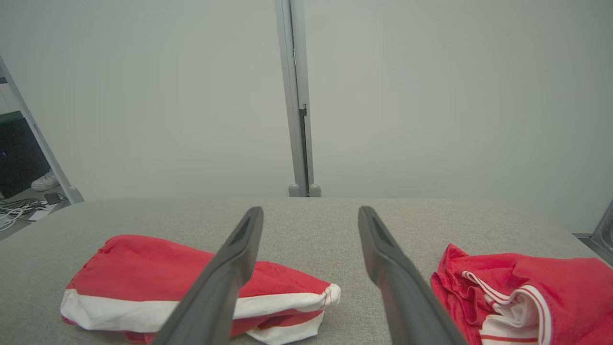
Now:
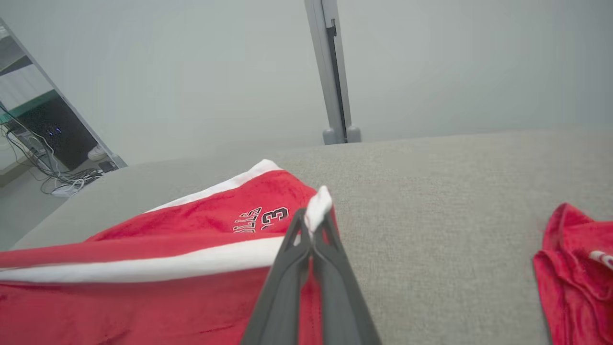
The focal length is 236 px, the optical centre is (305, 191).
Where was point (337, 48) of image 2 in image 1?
[306, 124]
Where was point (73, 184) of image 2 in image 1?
[9, 213]
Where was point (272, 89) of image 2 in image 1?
[249, 147]
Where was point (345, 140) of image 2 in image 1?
[307, 194]
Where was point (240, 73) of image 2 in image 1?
[223, 131]
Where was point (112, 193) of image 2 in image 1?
[85, 222]
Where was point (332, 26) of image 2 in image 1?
[304, 108]
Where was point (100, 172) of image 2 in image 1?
[44, 204]
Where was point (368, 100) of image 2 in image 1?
[328, 166]
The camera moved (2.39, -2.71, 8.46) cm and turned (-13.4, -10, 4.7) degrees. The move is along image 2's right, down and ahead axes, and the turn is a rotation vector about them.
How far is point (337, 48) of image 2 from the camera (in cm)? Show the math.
In image 1: (306, 124)
Lens distortion: small
Without the rotation = (306, 124) rotated by (13.4, 10, -4.7) degrees = (341, 56)
Parallax in y = 56 - 48 = 8 px, too small to triangulate
Estimated depth: about 56.7 cm
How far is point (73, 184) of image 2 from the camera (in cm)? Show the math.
In image 1: (9, 213)
Lens distortion: too large to triangulate
Estimated depth: about 153.8 cm
